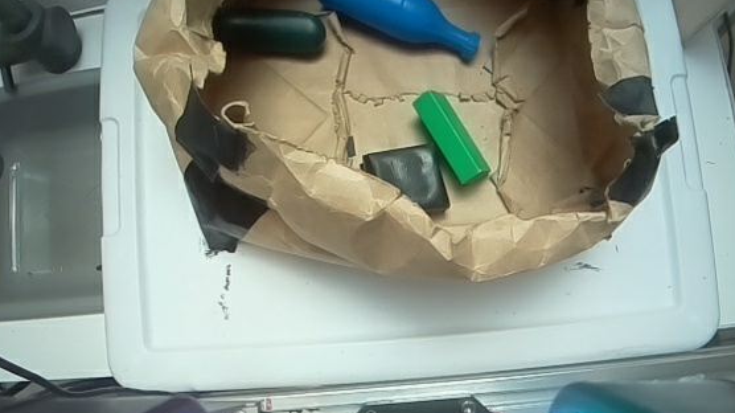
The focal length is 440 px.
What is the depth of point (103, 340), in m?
0.292
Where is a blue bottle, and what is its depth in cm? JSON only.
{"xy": [395, 5], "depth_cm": 27.5}
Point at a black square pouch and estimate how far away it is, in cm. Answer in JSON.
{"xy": [411, 175], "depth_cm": 26.8}
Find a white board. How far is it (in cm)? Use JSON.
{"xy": [364, 317], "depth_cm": 28.8}
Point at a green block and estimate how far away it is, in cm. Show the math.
Position in the image: (450, 137)
Endpoints: (423, 93), (477, 179)
Span in pixels = √((477 − 423)² + (179 − 93)²) = 102 px
True span ≈ 6.4 cm
Depth = focal length × true span ÷ span in pixels = 440 × 6.4 ÷ 102 = 27.6 cm
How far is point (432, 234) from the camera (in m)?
0.177
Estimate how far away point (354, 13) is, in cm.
28.4
